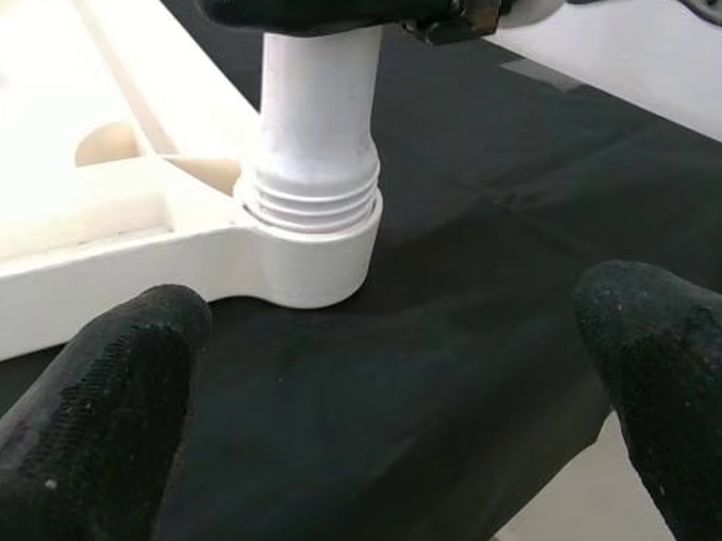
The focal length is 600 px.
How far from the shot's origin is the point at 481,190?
343mm

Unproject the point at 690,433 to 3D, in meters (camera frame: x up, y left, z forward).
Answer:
(-0.020, -0.040, 0.074)

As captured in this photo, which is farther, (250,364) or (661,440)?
(250,364)

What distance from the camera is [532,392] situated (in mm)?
240

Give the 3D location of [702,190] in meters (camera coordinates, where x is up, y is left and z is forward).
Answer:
(0.052, -0.220, 0.382)

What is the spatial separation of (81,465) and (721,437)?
0.070 m

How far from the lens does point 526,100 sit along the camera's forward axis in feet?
1.548

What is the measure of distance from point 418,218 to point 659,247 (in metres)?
0.134

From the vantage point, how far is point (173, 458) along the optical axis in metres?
0.084

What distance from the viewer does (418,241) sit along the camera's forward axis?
0.958 feet

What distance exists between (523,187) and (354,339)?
174mm

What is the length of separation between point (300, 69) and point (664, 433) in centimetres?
14.3

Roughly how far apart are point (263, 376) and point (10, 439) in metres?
0.151

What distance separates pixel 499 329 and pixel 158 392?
0.610ft

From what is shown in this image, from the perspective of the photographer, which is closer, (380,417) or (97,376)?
(97,376)

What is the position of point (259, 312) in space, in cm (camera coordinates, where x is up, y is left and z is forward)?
(-1.6, 3.9, 23.2)

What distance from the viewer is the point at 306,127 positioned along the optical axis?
194mm

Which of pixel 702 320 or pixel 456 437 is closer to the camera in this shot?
pixel 702 320

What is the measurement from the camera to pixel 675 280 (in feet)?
0.288

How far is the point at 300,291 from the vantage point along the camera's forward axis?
0.758ft

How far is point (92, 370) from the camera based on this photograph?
0.071m
